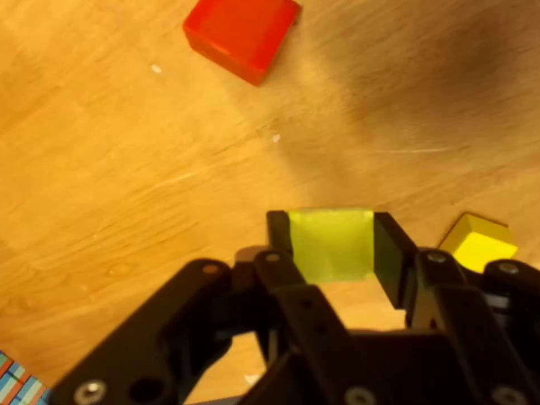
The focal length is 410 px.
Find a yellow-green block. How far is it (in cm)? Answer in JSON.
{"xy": [330, 232], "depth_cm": 16.0}
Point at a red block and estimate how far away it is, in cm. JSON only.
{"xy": [235, 28], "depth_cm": 17.6}
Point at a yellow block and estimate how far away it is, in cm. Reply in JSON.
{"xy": [477, 242], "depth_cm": 22.5}
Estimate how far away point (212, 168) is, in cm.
25.6
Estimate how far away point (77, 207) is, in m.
0.298
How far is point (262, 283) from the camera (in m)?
0.112
